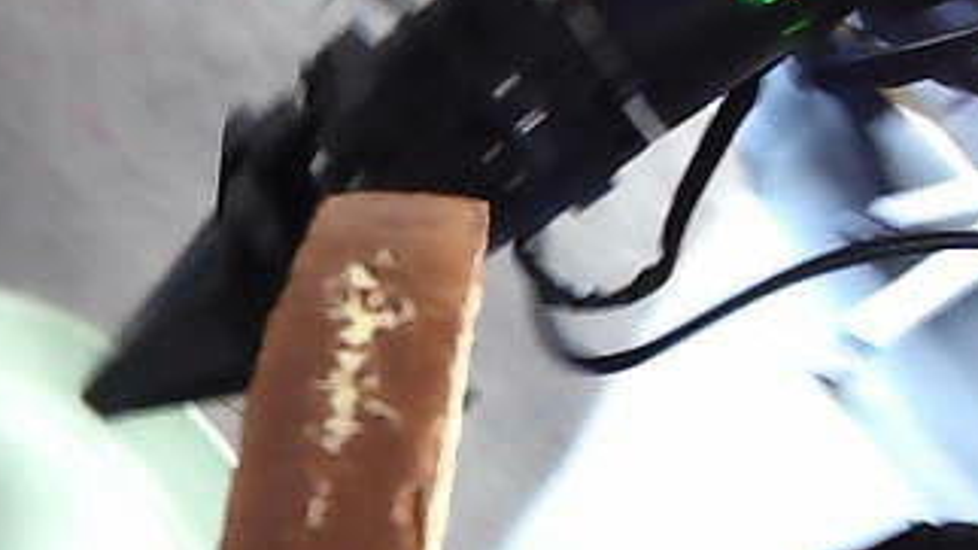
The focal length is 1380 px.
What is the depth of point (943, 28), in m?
0.29
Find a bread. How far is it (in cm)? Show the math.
Position in the image: (335, 524)
Edges: (241, 467), (448, 498)
Size in the image = √((448 − 241)² + (498 − 467)²) = 209 px
Real size ≈ 1.6 cm
Distance = focal length × real size ÷ size in the image = 1380 × 1.6 ÷ 209 = 10.6 cm
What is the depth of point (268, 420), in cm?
10.4
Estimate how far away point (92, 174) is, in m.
0.55
